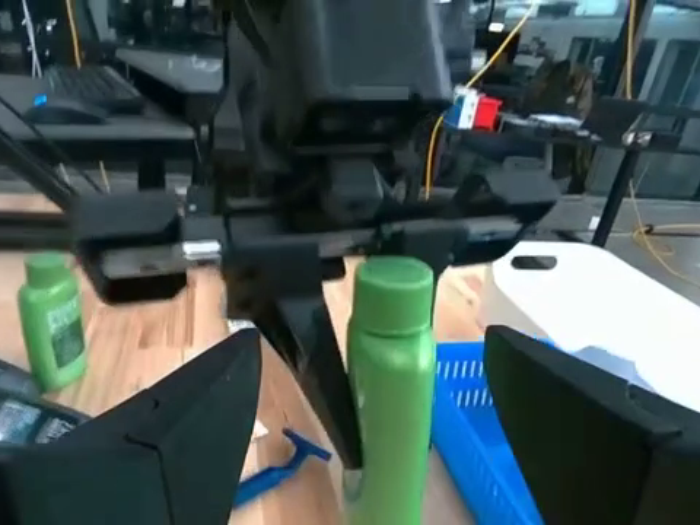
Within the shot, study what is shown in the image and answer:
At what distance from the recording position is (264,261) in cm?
15.3

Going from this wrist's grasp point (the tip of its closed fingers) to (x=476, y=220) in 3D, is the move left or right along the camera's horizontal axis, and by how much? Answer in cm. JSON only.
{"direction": "right", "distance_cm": 4.5}

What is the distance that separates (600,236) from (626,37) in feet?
5.00

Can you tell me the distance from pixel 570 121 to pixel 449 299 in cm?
261.9

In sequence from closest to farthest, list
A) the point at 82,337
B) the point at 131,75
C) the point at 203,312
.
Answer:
1. the point at 82,337
2. the point at 203,312
3. the point at 131,75

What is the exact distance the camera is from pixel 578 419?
73mm

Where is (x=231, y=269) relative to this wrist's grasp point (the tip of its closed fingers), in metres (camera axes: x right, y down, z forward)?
(-0.046, -0.016, 0.045)

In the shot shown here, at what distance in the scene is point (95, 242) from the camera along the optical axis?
0.459 feet

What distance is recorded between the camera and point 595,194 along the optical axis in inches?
140.93

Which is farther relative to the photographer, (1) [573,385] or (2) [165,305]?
(2) [165,305]

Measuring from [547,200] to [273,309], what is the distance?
117mm

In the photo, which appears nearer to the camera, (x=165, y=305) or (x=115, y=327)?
(x=115, y=327)

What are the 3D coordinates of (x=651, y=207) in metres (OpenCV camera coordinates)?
(2.527, -0.460, 4.016)

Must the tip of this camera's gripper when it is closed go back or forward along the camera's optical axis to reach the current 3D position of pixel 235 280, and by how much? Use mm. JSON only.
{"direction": "forward", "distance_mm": 50}

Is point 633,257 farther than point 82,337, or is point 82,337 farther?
point 633,257

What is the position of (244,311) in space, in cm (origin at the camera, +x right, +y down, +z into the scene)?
(-4.0, 1.8, 17.7)

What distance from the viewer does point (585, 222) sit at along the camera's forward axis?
3481 millimetres

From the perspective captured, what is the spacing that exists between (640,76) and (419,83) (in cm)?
447.4

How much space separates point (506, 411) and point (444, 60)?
10.1 cm

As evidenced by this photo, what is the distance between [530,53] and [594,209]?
4.021 ft

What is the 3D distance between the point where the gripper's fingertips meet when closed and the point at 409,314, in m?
0.03

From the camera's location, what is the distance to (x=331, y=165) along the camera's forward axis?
0.16m

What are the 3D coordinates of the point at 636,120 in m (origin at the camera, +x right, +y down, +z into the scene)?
(1.510, -0.751, 2.517)

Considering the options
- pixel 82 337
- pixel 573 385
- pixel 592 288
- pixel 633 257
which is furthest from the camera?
pixel 633 257

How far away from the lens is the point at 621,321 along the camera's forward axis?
45.4cm

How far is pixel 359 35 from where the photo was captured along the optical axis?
13.3 centimetres

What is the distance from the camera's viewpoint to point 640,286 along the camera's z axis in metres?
0.44
